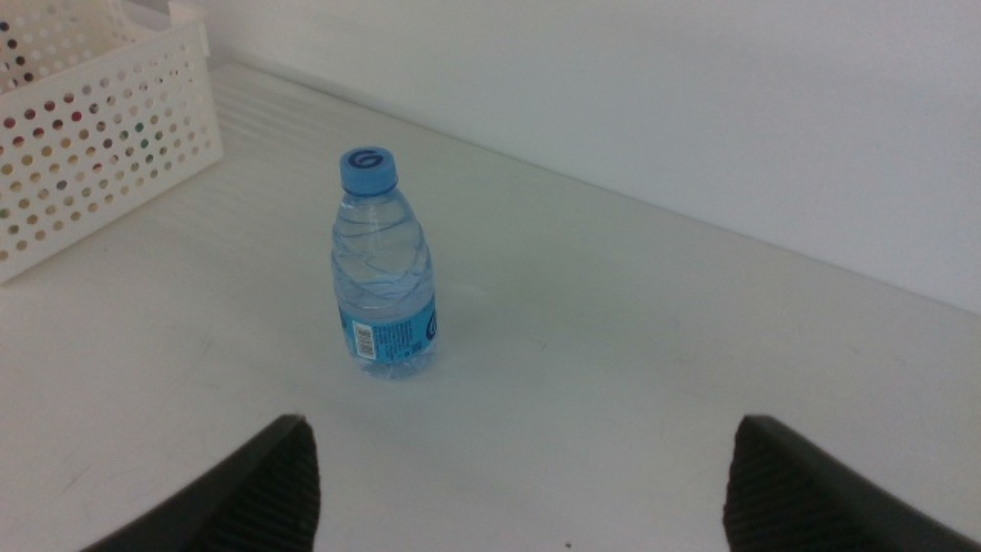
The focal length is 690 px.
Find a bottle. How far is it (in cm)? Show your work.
Location: (379, 255)
Endpoints: (333, 268), (429, 257)
Apparent size = √((429 − 333)² + (268 − 257)²) = 97 px
Actual size ≈ 6.0 cm
Depth = focal length × actual size / apparent size = 690 × 6.0 / 97 = 42.7 cm
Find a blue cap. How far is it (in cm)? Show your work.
Location: (370, 177)
Endpoints: (341, 171), (396, 171)
Apparent size = 396 − 341 = 55 px
Actual size ≈ 3.1 cm
Depth = focal length × actual size / apparent size = 690 × 3.1 / 55 = 38.9 cm
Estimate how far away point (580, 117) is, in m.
0.639
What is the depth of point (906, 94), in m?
0.478
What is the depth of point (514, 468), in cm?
43.8
